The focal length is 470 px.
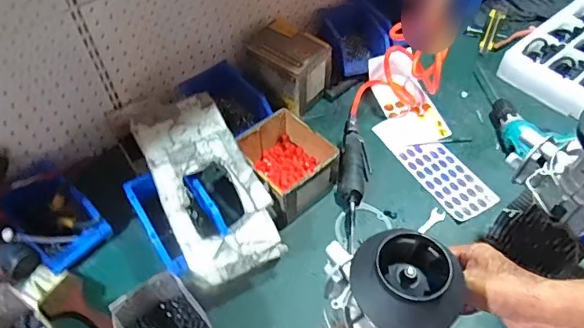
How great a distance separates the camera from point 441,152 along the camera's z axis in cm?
94.1

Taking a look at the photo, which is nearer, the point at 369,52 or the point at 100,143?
the point at 100,143

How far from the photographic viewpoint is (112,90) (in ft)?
2.849

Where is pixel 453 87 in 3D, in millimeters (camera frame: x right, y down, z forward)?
(355, -169, 1041)

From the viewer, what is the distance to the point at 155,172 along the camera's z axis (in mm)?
772

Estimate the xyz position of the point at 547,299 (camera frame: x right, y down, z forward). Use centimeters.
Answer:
(23.7, 12.5, 43.6)

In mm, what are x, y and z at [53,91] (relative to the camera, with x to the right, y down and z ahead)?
(-403, -123, 797)

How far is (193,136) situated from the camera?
797 millimetres

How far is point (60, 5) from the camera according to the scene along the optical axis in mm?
716

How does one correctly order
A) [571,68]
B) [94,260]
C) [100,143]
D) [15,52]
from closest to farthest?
[15,52] → [94,260] → [100,143] → [571,68]

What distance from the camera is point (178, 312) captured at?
28.90 inches

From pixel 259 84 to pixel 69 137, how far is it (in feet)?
1.263

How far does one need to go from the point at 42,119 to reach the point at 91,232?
21.4cm

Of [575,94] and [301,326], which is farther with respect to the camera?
[575,94]

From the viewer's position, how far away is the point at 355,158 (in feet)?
2.937

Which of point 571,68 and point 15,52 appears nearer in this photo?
point 15,52

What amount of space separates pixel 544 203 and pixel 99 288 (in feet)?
2.249

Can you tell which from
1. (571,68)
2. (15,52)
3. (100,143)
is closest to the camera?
(15,52)

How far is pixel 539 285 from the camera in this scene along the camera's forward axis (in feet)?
1.469

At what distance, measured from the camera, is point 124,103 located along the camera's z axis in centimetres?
89.7

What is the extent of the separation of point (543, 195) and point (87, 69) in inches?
29.35

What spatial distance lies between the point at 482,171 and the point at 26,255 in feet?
2.643

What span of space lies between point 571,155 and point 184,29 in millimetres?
681
